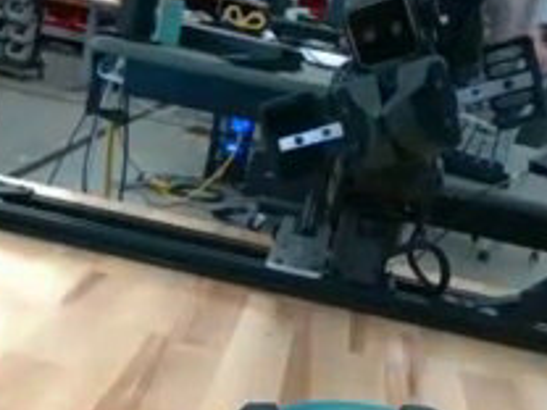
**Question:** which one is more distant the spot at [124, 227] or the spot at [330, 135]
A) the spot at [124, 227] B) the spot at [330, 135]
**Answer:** A) the spot at [124, 227]

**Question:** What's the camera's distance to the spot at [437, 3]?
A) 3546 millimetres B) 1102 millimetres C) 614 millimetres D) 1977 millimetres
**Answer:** C) 614 millimetres

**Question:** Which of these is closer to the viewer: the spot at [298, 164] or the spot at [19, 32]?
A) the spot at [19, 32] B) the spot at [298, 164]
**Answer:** B) the spot at [298, 164]

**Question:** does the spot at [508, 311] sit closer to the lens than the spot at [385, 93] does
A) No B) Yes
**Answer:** A) No

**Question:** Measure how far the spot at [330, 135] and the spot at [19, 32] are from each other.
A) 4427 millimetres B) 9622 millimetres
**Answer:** A) 4427 millimetres

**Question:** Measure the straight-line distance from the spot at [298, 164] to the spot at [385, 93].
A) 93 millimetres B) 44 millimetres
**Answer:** A) 93 millimetres

